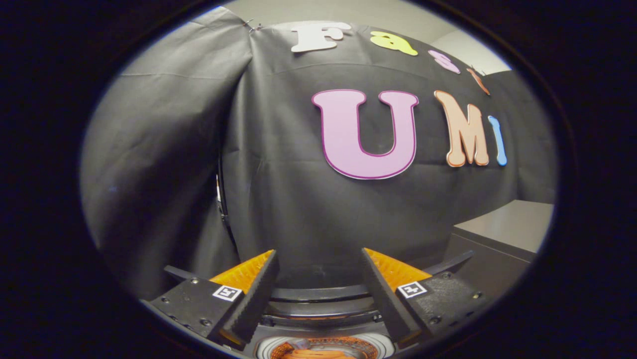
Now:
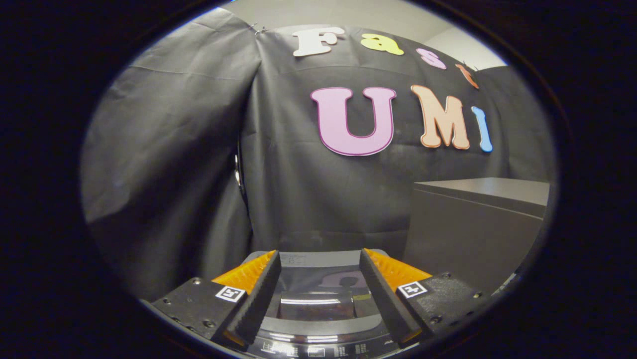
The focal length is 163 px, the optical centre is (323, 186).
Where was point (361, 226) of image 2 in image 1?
hidden
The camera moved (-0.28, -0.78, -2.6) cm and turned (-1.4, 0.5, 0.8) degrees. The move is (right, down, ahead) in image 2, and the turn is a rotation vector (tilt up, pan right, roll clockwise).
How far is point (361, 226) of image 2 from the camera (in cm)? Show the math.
Match in image 1: hidden, so can't triangulate
Depth ≈ 47.5 cm
